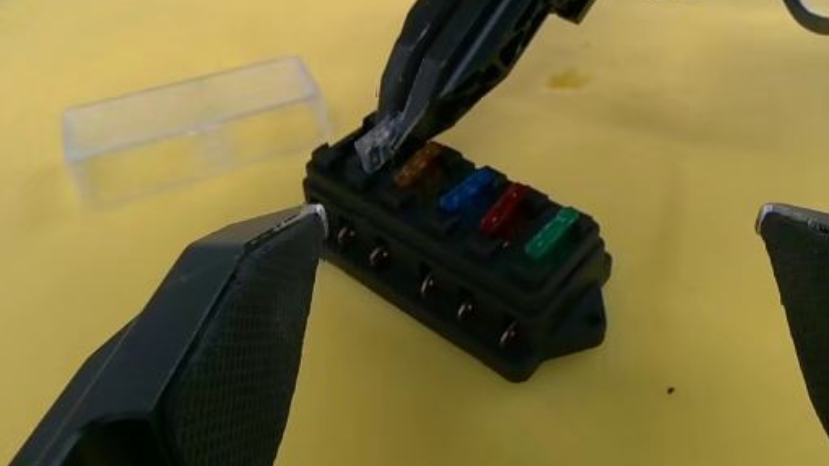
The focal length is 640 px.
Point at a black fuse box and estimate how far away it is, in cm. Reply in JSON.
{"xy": [498, 265], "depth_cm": 16.7}
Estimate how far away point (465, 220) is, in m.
0.178
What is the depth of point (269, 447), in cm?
7.9
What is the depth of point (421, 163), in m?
0.191
